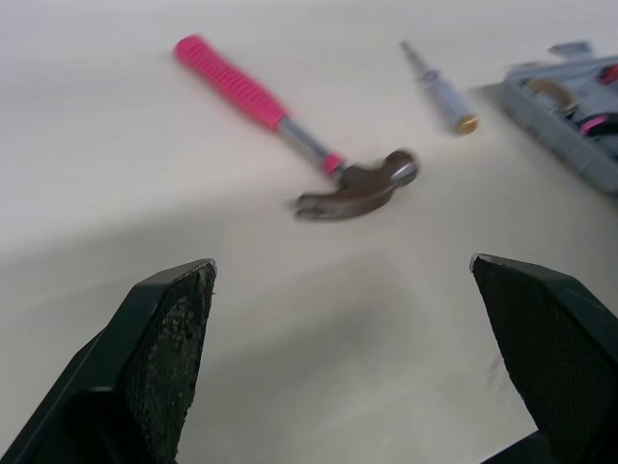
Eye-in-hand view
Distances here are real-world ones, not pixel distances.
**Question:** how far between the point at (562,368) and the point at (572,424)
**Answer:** approximately 0.9 cm

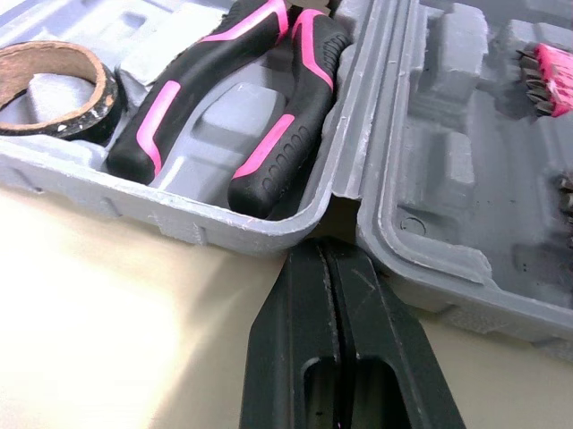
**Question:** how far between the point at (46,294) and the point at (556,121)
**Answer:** approximately 17.7 cm

